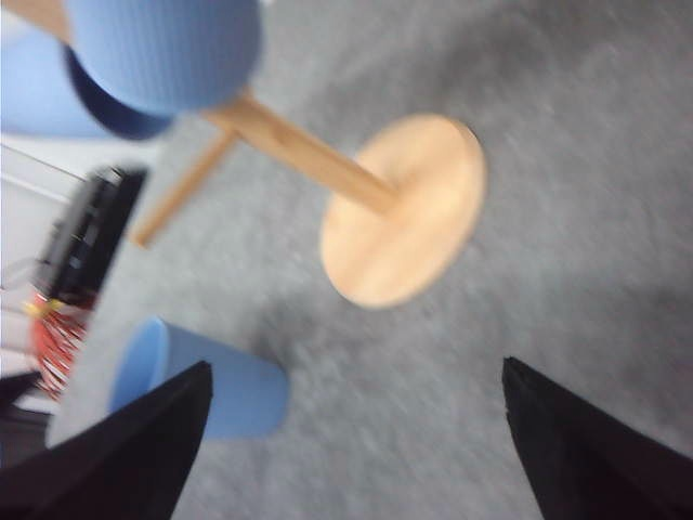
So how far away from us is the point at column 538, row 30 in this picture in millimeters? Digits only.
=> 323
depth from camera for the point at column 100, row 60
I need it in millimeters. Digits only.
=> 203
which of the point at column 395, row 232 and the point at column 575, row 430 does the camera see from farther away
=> point at column 395, row 232
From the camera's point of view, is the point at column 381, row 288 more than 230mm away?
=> Yes
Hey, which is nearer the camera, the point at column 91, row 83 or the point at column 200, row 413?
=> point at column 200, row 413
